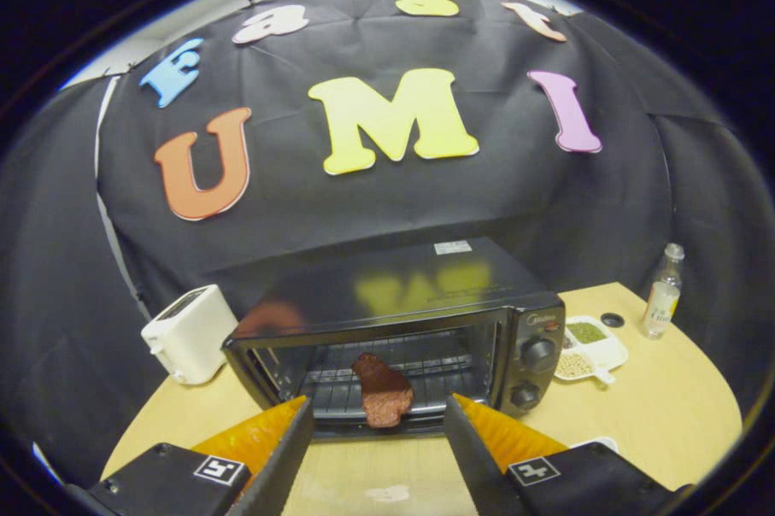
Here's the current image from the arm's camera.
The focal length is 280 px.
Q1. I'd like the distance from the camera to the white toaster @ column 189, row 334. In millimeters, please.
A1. 418 mm.

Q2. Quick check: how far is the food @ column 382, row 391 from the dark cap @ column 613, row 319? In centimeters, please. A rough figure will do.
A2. 46 cm.

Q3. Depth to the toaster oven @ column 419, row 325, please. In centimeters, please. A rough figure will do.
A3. 21 cm.

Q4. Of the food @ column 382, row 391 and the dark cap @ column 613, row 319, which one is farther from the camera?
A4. The dark cap.

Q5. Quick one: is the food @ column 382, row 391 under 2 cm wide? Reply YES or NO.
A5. NO.

